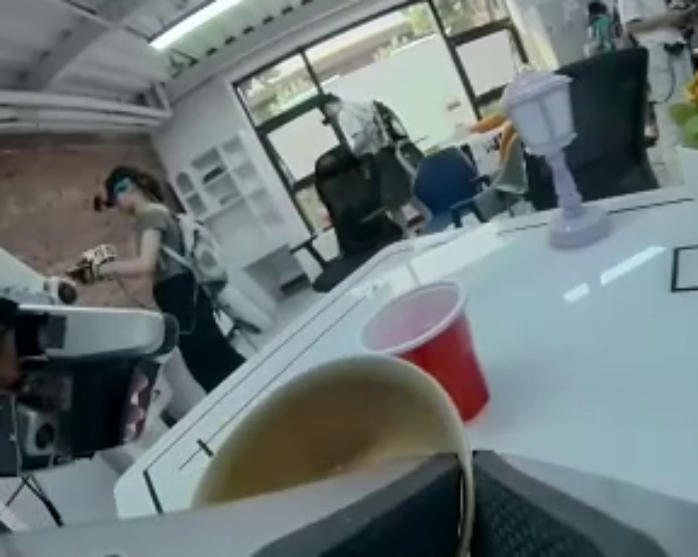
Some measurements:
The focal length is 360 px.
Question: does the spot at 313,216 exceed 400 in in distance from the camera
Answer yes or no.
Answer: no

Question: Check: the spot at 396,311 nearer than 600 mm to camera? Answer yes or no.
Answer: yes

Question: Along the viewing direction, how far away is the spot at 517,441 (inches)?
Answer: It's about 7.2 in away.

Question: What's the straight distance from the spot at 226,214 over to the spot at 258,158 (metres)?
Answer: Straight line: 0.712 m.

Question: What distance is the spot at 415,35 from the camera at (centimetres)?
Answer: Somewhere near 361.0 cm.

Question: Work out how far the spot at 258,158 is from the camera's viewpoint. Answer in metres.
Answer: It's roughly 4.066 m from the lens.

